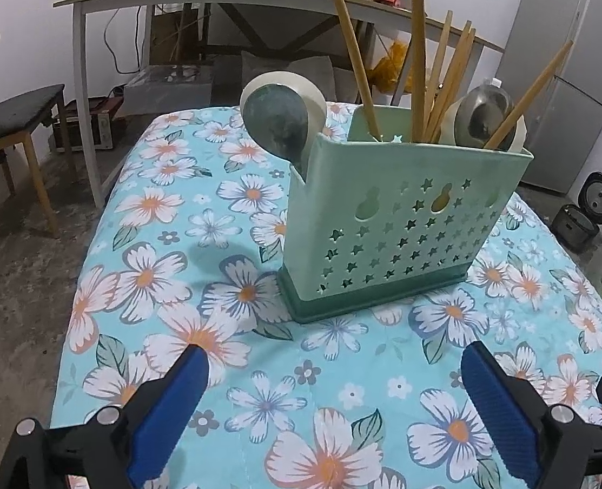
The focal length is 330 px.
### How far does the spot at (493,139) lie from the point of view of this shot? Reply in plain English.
Around 0.190 meters.

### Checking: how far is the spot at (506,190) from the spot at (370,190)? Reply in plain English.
Around 0.134 meters.

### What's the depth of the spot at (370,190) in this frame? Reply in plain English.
It's about 0.180 meters away.

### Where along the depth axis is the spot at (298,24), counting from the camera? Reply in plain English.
1.447 meters from the camera.

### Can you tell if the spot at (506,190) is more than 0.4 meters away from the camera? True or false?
false

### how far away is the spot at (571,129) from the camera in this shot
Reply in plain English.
Maybe 1.447 meters.

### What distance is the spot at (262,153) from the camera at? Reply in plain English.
Looks like 0.412 meters.

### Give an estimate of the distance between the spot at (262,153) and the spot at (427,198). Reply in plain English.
0.262 meters or so.

